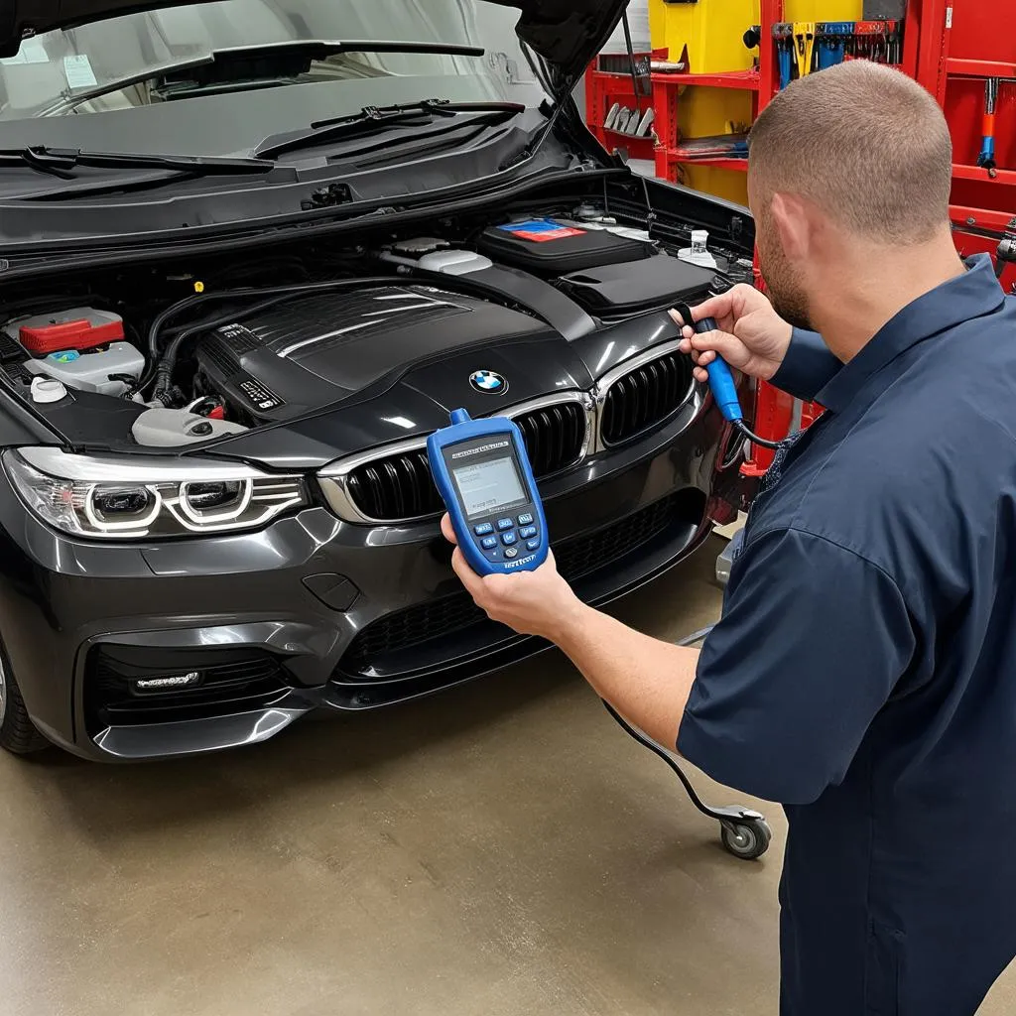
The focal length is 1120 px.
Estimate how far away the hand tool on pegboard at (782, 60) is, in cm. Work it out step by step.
Endpoints: (781, 22), (786, 86)
Real size ≈ 20.2 cm
Size in the image = sqrt((786 - 781)^2 + (86 - 22)^2) = 64 px
Distance from the camera = focal length * real size / size in the image = 1120 * 20.2 / 64 = 353.5 cm
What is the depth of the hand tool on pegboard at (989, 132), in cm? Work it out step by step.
Endpoints: (990, 77), (986, 170)
Real size ≈ 27.7 cm
Size in the image = sqrt((990 - 986)^2 + (170 - 77)^2) = 93 px
Distance from the camera = focal length * real size / size in the image = 1120 * 27.7 / 93 = 333.6 cm
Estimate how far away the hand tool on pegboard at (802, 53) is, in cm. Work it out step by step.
Endpoints: (803, 22), (803, 77)
Real size ≈ 17.0 cm
Size in the image = 77 - 22 = 55 px
Distance from the camera = focal length * real size / size in the image = 1120 * 17.0 / 55 = 346.2 cm
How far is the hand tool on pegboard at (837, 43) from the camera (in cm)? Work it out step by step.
Endpoints: (827, 22), (827, 68)
Real size ≈ 14.2 cm
Size in the image = 68 - 22 = 46 px
Distance from the camera = focal length * real size / size in the image = 1120 * 14.2 / 46 = 345.7 cm
